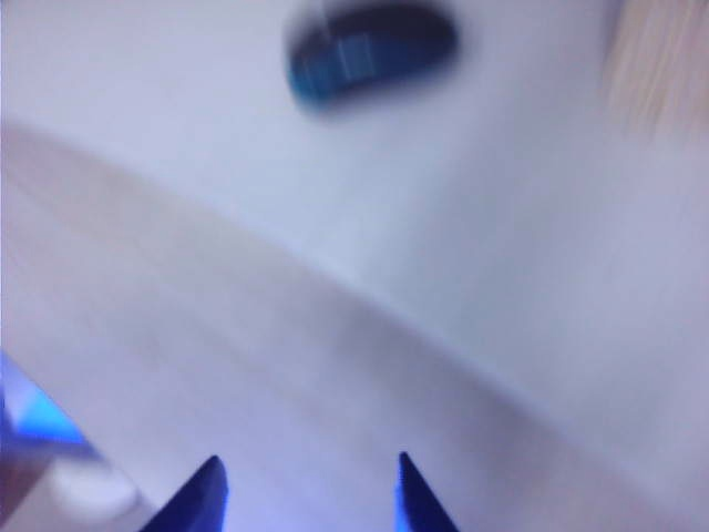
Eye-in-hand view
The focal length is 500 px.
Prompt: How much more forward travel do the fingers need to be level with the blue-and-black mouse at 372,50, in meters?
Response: 0.210

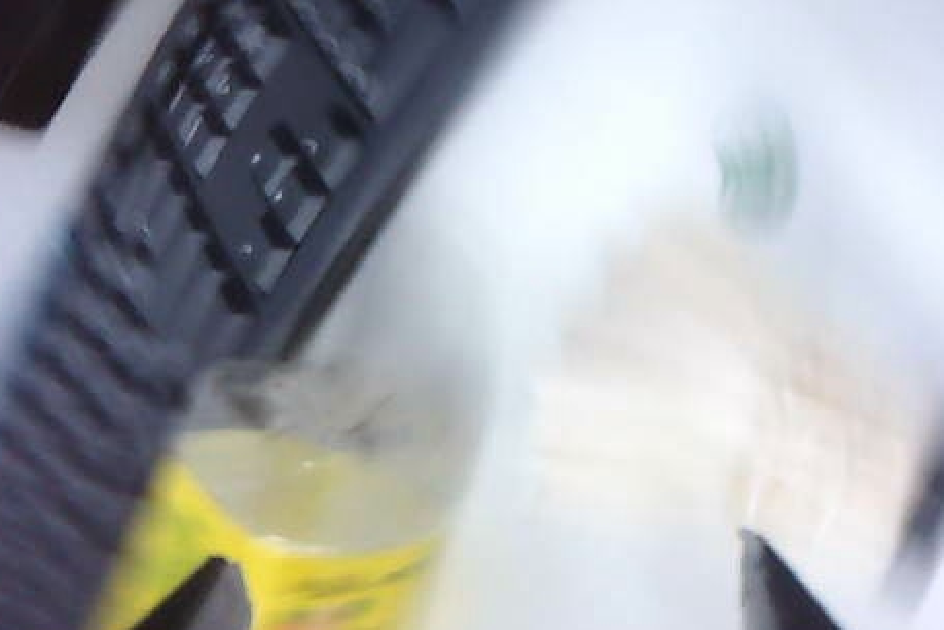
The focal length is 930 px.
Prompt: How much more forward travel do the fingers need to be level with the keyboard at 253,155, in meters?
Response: 0.182

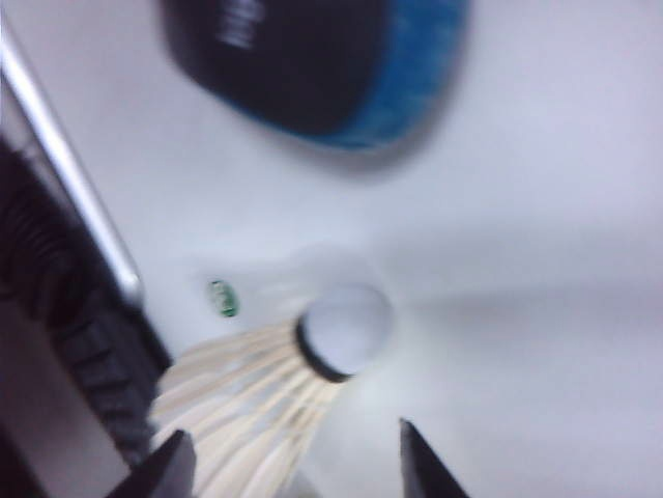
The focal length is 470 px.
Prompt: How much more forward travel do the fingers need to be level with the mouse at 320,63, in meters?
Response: 0.025

